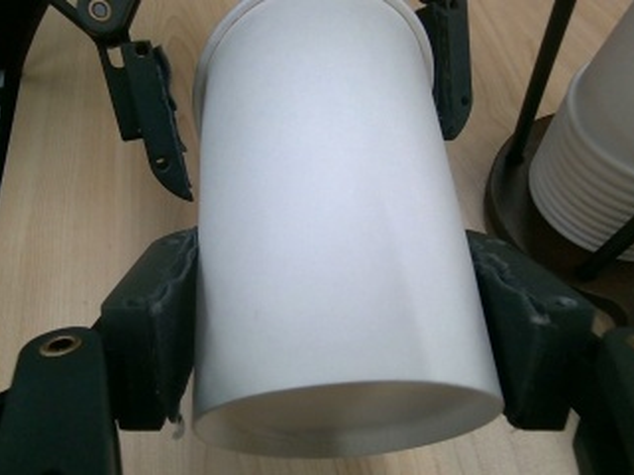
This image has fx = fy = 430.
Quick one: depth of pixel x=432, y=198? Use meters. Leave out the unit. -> 0.076
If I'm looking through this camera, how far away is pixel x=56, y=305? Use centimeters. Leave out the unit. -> 22.0
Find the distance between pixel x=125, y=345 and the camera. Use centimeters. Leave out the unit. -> 6.3
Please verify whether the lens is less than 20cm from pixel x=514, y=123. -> nope
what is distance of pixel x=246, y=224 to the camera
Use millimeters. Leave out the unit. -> 71
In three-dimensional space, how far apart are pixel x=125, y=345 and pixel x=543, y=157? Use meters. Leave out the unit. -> 0.189
